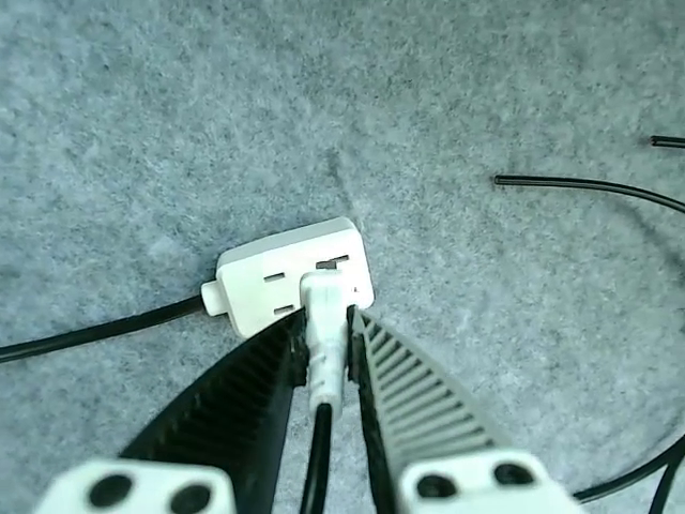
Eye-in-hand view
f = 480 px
Relative to the camera, the socket block seen at column 268, row 284 sits at a depth of 16.4 centimetres.
Between the surface at column 395, row 443 and the surface at column 395, row 135, the more distant from the lens is the surface at column 395, row 135.
The picture puts the surface at column 598, row 296 at a depth of 21.9 centimetres.
The distance from the camera to the surface at column 209, row 245 is 16.9 centimetres.
The surface at column 97, row 221 has a depth from the camera of 15.8 centimetres.
The surface at column 493, row 260 sits 20.0 centimetres from the camera.
The surface at column 530, row 484 is at a depth of 7.4 centimetres.
